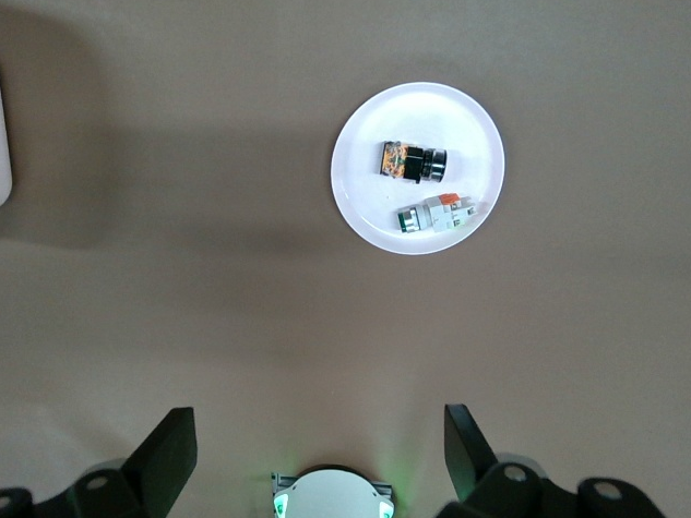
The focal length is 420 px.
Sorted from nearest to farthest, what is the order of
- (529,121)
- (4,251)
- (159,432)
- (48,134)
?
(159,432) → (529,121) → (48,134) → (4,251)

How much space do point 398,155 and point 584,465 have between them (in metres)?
0.543

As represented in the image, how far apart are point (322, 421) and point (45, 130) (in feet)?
1.651

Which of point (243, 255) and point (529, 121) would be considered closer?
point (529, 121)

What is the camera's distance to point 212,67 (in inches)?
17.11

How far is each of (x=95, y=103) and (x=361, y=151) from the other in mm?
292

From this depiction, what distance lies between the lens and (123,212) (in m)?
0.500

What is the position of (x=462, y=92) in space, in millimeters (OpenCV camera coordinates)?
(120, -172, 433)

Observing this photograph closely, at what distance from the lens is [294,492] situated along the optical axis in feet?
2.087

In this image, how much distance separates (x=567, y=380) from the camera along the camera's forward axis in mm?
561

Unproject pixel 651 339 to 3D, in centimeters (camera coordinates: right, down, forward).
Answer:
(39.0, 10.3, 53.1)

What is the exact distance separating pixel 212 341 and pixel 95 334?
0.160 metres

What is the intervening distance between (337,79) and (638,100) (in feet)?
1.009

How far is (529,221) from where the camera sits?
1.577 ft

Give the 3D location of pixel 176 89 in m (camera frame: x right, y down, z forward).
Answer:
(-0.179, -0.179, 0.445)

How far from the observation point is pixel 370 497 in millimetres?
634

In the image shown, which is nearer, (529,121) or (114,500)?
(114,500)

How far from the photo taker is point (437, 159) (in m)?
0.428

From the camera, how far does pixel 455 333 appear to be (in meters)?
0.541

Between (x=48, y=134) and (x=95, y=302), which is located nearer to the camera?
(x=48, y=134)

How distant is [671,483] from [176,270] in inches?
30.46

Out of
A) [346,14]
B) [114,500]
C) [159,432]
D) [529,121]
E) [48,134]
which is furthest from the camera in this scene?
[48,134]

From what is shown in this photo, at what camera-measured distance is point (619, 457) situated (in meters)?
0.609
